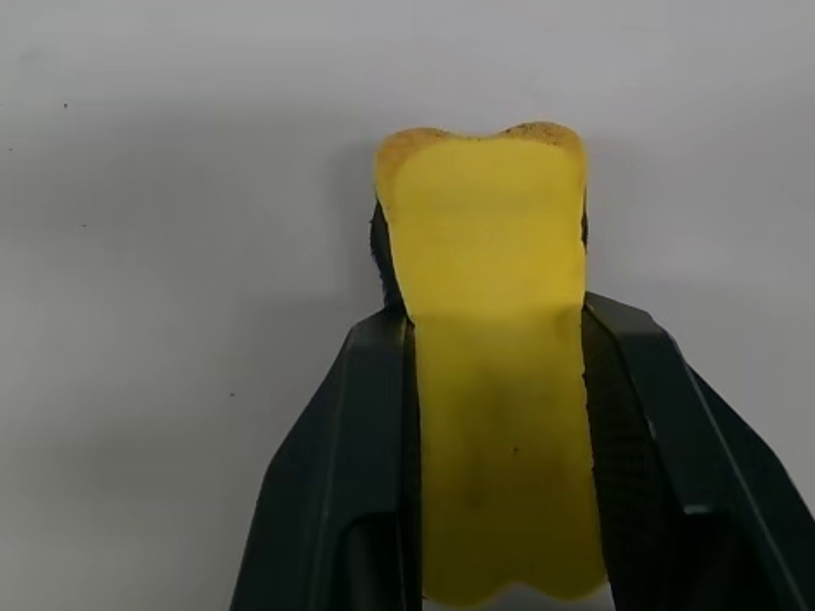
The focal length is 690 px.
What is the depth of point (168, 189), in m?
0.117
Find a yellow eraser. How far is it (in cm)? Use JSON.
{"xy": [504, 369], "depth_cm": 8.8}
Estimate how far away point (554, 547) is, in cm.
8.4
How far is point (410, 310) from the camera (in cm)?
9.0
